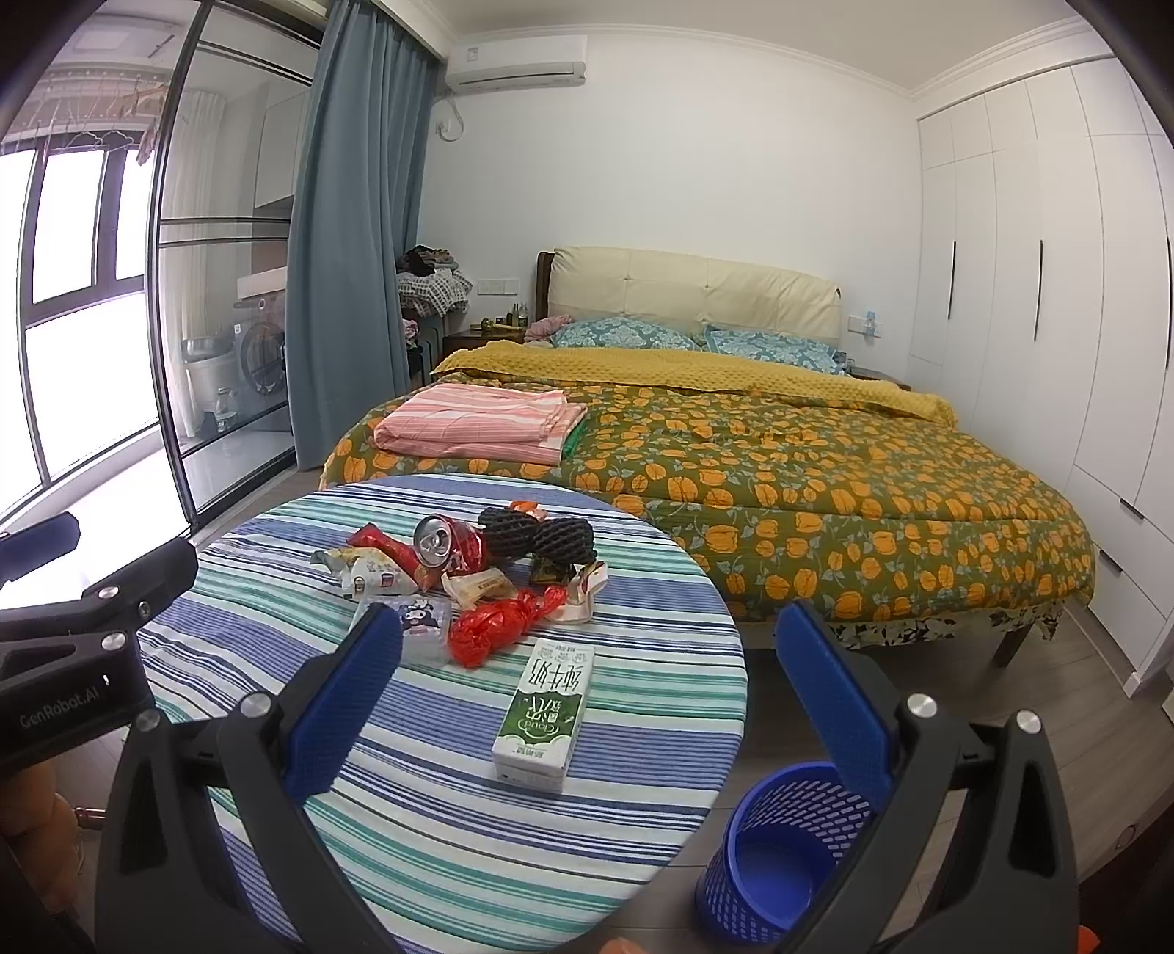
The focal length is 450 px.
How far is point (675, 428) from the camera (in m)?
0.959
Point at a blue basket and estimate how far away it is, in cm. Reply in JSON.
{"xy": [797, 823], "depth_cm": 48.7}
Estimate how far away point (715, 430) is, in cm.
95.5
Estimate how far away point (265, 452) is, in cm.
174.4
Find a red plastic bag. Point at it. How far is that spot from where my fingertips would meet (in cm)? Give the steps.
Where the fingertips would meet: pixel (589, 610), depth ≈ 12.9 cm
Red plastic bag: pixel (491, 627), depth ≈ 37.2 cm
Forward = object depth - fingertip depth = 37.2 - 12.9 = 24.3 cm
Right of the fingertips ≈ -8.2 cm
Down from the fingertips ≈ 8.6 cm
Distance = √(forward² + right² + down²) = √(24.3² + (-8.2)² + 8.6²) = 27.0 cm
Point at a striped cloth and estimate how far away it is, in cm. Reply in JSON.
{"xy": [467, 862], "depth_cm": 20.0}
